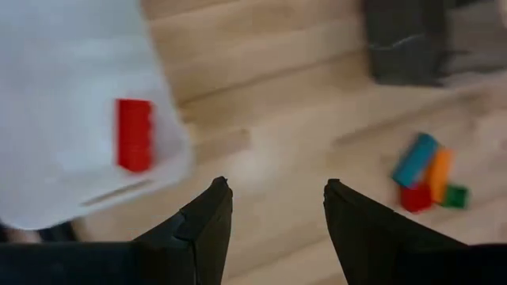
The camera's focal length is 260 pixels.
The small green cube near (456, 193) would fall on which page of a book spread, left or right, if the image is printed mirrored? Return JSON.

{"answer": "left"}

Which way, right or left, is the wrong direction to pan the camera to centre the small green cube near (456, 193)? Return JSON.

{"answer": "left"}

